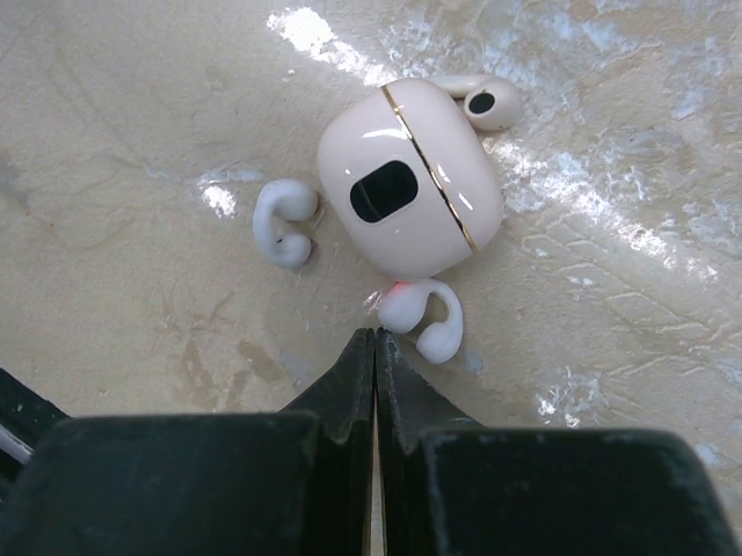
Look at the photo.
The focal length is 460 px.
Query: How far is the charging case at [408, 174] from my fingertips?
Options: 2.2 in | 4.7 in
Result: 2.2 in
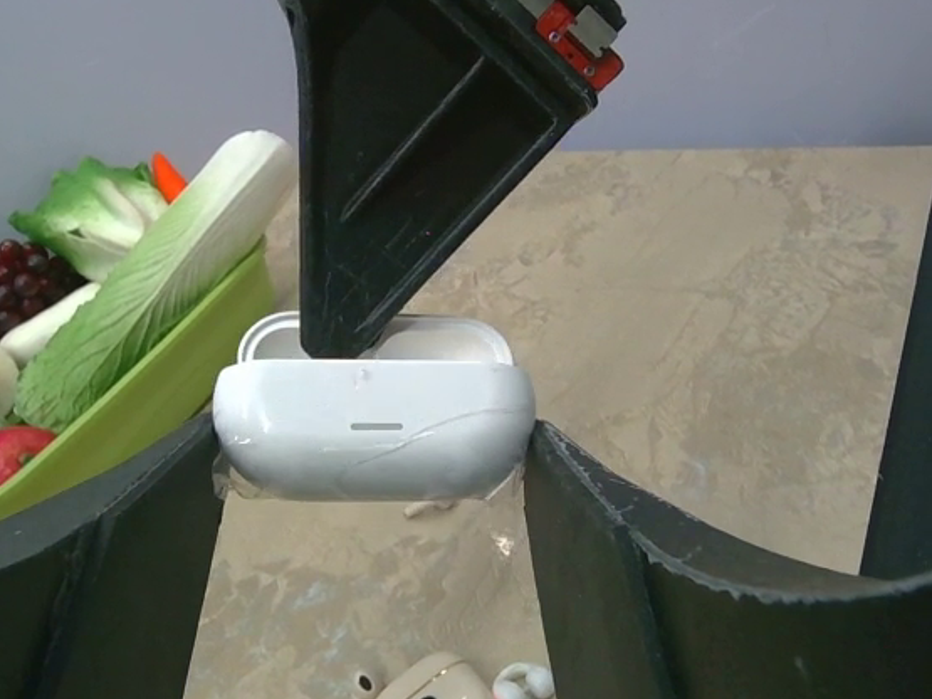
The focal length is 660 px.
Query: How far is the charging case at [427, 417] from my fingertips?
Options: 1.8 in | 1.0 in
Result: 1.0 in
